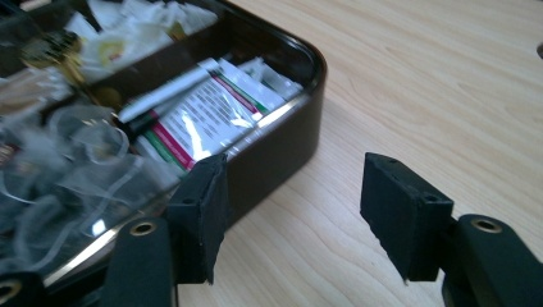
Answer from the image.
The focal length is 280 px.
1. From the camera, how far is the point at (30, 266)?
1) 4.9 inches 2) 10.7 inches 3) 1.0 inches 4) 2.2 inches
1
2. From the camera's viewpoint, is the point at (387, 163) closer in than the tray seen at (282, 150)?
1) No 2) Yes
2
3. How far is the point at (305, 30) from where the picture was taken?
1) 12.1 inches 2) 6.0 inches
1
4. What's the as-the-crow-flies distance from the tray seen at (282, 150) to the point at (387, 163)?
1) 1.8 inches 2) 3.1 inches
2
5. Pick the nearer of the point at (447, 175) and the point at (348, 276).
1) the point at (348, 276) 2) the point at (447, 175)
1
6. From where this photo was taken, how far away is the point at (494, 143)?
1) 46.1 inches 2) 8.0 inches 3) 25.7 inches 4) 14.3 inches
2
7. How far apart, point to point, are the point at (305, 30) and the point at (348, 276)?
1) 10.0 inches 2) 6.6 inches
1
